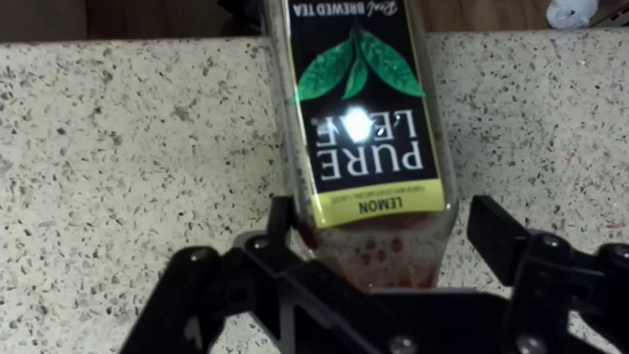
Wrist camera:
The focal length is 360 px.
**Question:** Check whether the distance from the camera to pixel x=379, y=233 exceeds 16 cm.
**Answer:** No.

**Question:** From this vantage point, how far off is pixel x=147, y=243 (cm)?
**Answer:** Pixel x=147, y=243 sits about 17.4 cm away.

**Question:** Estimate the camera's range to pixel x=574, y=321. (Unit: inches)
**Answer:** Roughly 7.8 in from the viewpoint.

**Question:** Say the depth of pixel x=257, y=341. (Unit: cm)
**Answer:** Close to 17.4 cm.

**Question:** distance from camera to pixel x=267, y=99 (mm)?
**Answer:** It's about 193 mm away.

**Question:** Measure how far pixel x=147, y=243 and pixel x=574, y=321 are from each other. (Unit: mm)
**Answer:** Straight line: 230 mm.

